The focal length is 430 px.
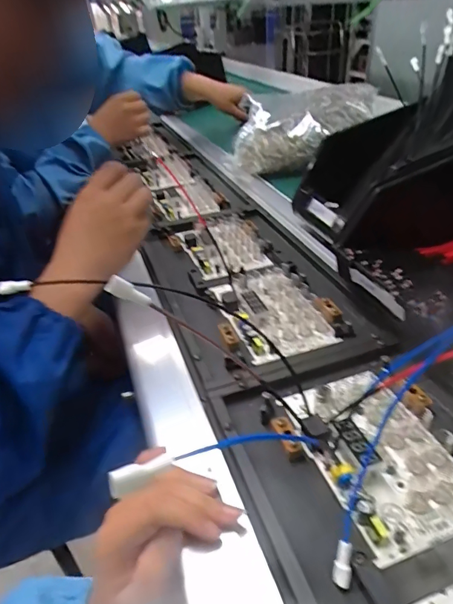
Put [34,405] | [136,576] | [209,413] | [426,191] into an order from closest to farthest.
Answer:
[136,576] < [209,413] < [34,405] < [426,191]

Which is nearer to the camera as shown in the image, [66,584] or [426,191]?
[66,584]

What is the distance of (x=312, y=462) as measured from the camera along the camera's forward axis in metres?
0.304

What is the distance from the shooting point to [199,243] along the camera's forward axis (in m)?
0.592

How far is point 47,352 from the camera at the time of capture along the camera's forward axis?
0.406 metres

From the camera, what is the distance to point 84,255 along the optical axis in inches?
17.63

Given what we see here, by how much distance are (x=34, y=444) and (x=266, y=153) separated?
615 millimetres

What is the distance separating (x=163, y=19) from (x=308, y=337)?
268.2 cm

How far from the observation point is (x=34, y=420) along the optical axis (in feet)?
1.304

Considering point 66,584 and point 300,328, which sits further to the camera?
point 300,328

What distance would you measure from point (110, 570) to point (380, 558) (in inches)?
6.26

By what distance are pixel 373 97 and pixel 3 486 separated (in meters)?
0.878

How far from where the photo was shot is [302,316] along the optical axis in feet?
1.434

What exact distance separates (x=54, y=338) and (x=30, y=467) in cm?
12.5

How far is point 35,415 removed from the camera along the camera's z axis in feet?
1.303

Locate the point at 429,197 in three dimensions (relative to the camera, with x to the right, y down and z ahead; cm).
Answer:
(21.6, -11.1, 45.6)

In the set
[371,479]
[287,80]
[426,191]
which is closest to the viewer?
[371,479]

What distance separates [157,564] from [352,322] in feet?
0.891

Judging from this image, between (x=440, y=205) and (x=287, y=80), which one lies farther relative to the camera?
(x=287, y=80)

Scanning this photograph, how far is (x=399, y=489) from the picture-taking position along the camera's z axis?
0.282m

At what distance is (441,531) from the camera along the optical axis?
0.855 feet

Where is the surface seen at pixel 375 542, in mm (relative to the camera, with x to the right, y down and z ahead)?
(89, 144, 256)

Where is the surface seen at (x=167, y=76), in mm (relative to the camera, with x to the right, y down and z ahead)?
(-142, -543, 1030)
